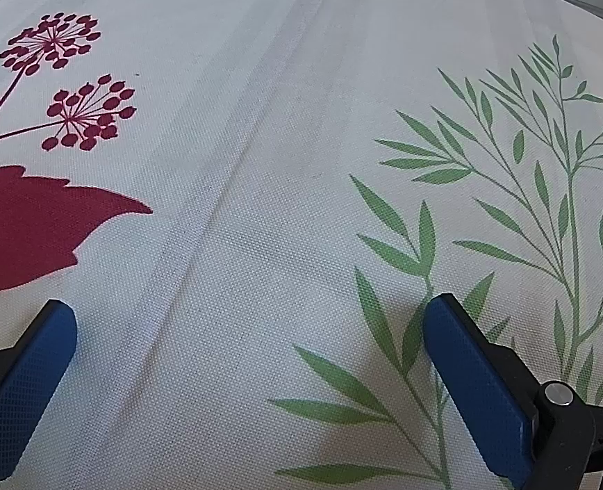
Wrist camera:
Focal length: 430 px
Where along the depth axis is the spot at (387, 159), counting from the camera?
144 millimetres from the camera.
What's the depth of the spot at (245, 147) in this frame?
Estimated at 141 millimetres.
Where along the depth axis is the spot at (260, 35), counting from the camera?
Somewhere near 175 millimetres.
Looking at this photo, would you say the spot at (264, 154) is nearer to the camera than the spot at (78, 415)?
no
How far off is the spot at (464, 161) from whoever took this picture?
Its depth is about 148 millimetres.
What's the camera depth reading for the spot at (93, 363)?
That's 102 millimetres.
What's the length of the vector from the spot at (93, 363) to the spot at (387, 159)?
Close to 113 millimetres.
